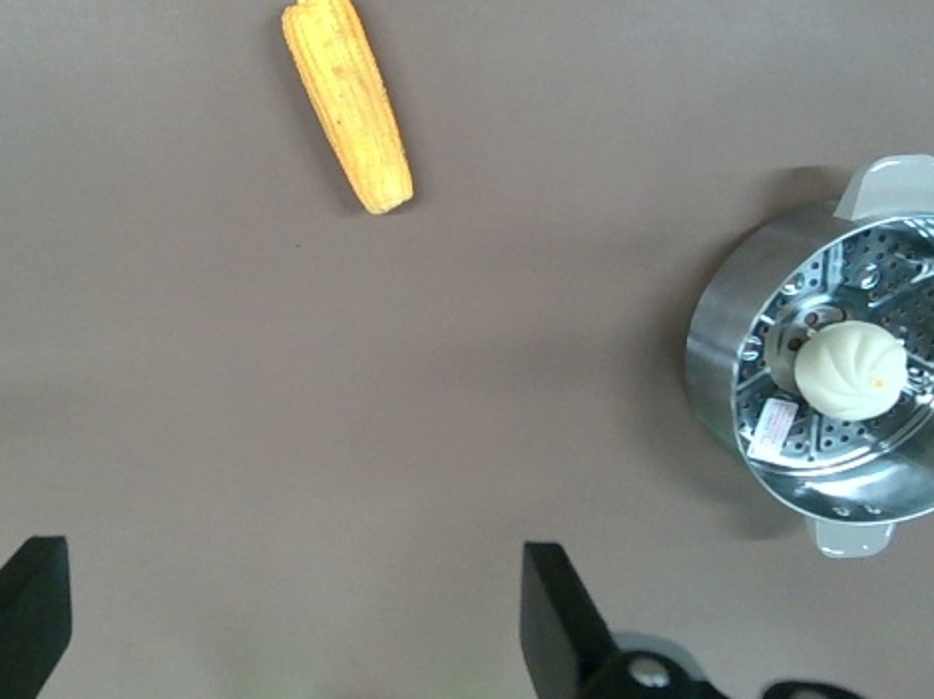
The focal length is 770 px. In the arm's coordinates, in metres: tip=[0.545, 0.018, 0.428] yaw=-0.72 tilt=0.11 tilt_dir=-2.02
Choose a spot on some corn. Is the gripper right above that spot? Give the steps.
Corn: at (323, 32)
Where the gripper would land: (316, 233)
Offset right in the image: about 0.008 m
Offset up in the image: about 0.140 m
Image right, in the arm's axes = (cos(yaw), sin(yaw)) = (cos(-0.72), sin(-0.72)) = (0.752, -0.659)
Image up, in the arm's axes = (-sin(yaw), cos(yaw)) = (0.659, 0.752)
Move = offset right * image right + offset up * image up = 0.008 * (0.752, -0.659) + 0.140 * (0.659, 0.752) = (0.098, 0.100) m
New position = tip + move = (0.545, 0.018) + (0.098, 0.100) = (0.643, 0.118) m
Length of the move = sqrt(0.098^2 + 0.100^2) = 0.140 m
Lined up (within 0.02 m)? 0.140 >= 0.02, so no
